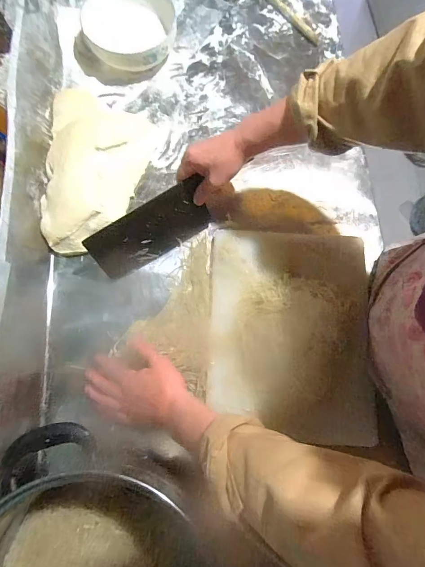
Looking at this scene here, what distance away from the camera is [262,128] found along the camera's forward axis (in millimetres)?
453

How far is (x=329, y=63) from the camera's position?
1.300 ft

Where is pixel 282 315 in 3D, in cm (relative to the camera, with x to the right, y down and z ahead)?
(11.0, 5.1, 52.3)

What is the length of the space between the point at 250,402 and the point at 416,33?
491 mm

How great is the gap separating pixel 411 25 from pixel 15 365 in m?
0.631

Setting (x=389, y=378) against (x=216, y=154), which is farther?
(x=216, y=154)

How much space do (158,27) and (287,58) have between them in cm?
27.7

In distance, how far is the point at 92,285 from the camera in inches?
23.45

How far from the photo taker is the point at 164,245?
23.94 inches

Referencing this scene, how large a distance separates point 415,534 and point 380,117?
0.378 meters

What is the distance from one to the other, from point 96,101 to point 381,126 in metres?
0.566

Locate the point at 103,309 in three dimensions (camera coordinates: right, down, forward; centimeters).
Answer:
(-19.0, 4.6, 57.9)

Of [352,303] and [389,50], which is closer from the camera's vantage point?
[389,50]

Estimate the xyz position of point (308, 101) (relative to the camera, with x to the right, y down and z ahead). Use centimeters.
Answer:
(11.5, -21.9, 39.9)

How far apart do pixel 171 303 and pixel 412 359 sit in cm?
37.3

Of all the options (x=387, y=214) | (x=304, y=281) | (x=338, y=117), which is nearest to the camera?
(x=338, y=117)

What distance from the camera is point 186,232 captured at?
0.608m

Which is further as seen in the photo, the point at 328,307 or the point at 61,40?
the point at 61,40

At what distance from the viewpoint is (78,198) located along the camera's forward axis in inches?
23.05

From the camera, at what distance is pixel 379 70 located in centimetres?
35.3

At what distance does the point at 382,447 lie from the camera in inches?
19.45

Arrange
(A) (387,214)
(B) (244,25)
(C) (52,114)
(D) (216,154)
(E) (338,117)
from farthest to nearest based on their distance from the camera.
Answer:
(A) (387,214) → (B) (244,25) → (C) (52,114) → (D) (216,154) → (E) (338,117)

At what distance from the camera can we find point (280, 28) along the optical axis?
737 mm
